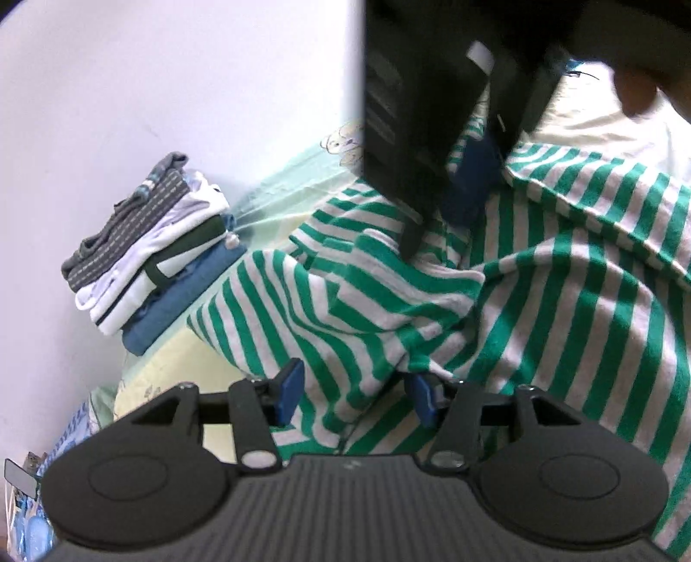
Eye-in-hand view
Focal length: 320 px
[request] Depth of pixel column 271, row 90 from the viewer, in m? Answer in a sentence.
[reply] The camera sees pixel column 271, row 90 at a depth of 0.491m.
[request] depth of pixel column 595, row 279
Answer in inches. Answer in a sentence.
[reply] The estimated depth of pixel column 595, row 279 from the camera is 4.7in.
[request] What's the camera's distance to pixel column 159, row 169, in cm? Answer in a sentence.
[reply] Seen from the camera, pixel column 159, row 169 lies at a depth of 33.7cm.
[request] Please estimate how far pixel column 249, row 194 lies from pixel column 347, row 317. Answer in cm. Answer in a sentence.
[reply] The straight-line distance between pixel column 249, row 194 and pixel column 347, row 317 is 44.8cm.
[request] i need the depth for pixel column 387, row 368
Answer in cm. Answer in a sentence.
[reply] In camera coordinates, pixel column 387, row 368 has a depth of 15.3cm.
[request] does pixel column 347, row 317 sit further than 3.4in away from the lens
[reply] yes
